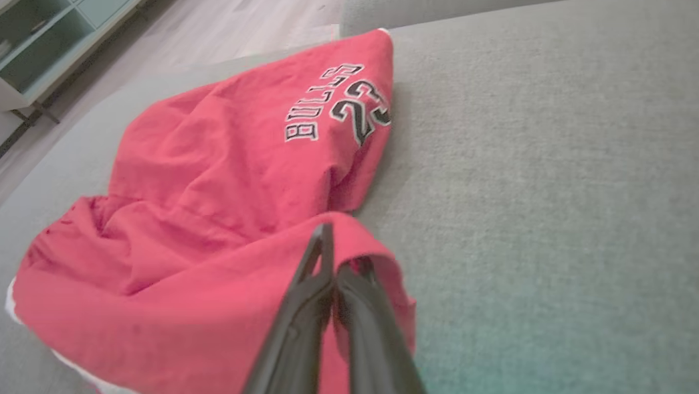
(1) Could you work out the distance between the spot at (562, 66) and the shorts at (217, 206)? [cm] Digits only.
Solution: 22
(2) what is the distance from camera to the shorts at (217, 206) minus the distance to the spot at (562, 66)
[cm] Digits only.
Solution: -3
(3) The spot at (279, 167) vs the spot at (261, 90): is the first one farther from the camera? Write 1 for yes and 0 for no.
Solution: 0
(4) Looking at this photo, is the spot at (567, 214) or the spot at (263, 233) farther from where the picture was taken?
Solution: spot at (263, 233)
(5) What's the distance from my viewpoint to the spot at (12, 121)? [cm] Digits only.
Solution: 163
